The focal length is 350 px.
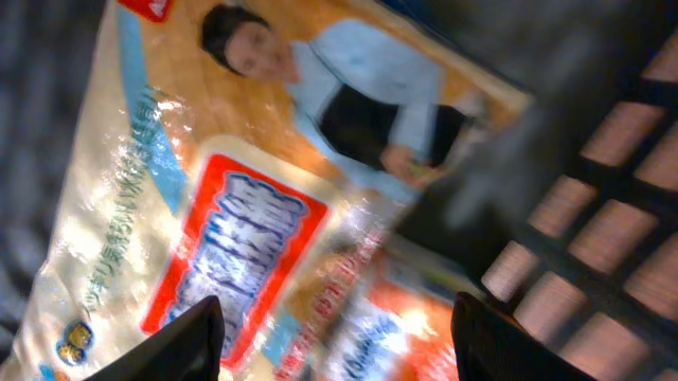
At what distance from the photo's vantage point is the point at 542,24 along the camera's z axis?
0.455 feet

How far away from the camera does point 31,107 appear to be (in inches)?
4.80

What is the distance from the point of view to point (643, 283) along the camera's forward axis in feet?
0.371

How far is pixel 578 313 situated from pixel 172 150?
0.155 m

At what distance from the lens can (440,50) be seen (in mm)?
109

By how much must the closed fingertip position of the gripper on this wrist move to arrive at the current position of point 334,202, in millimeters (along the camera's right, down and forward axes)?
(-1, -30, 15)

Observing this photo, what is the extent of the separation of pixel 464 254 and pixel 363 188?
9.5 centimetres

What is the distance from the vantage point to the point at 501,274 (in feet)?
0.523

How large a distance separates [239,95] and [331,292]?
0.237 ft

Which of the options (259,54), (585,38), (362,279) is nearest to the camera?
(259,54)

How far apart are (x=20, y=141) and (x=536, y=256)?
0.210 metres

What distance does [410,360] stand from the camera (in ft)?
0.422

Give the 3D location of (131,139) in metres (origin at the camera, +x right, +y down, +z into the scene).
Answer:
(-0.071, -0.018, 0.116)

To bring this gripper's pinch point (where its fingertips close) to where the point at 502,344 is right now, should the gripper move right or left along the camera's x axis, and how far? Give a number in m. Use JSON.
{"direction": "right", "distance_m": 0.033}

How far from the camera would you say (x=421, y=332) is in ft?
0.414

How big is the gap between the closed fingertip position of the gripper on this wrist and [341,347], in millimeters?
41

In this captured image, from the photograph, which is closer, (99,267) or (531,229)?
(99,267)

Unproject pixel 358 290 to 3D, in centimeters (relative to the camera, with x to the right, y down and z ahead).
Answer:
(0.7, 3.5, 12.2)

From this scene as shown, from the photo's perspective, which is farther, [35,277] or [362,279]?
[35,277]

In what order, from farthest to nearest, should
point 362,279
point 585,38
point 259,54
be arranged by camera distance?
point 585,38
point 362,279
point 259,54

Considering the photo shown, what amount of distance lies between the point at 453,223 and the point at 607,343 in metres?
0.076

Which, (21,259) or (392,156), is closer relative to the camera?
(392,156)

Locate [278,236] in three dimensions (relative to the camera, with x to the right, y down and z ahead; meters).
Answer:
(-0.021, 0.015, 0.115)

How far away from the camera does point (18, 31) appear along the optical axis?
4.43 inches

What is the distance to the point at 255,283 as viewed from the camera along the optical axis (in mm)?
121

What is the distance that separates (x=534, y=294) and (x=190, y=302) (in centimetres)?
13.8

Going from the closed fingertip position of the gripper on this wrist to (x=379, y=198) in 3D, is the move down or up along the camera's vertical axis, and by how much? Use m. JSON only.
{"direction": "up", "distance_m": 0.031}
